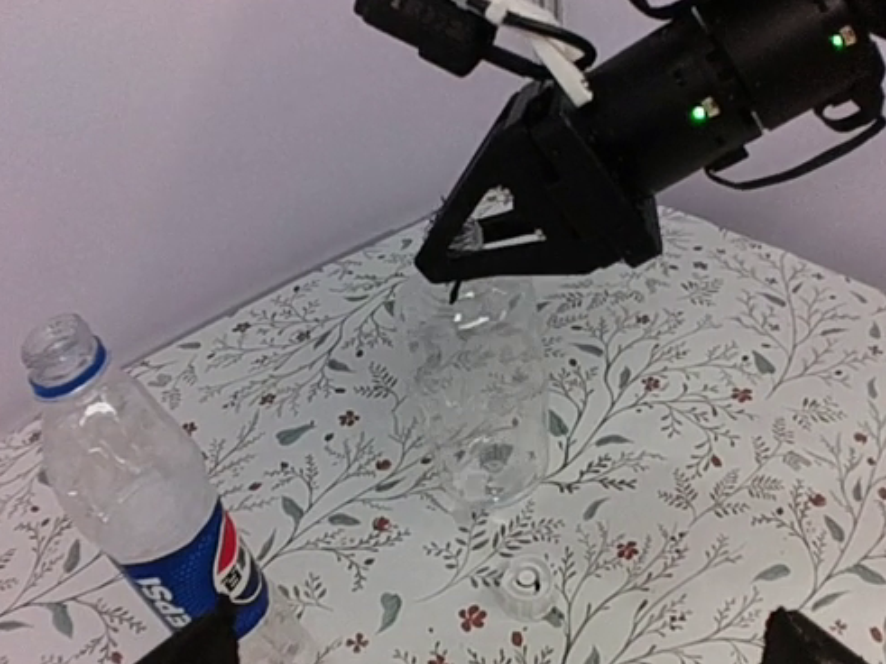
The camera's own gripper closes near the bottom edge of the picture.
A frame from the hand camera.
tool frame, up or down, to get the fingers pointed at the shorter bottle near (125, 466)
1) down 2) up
1) down
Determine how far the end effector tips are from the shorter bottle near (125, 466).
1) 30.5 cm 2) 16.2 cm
2) 16.2 cm
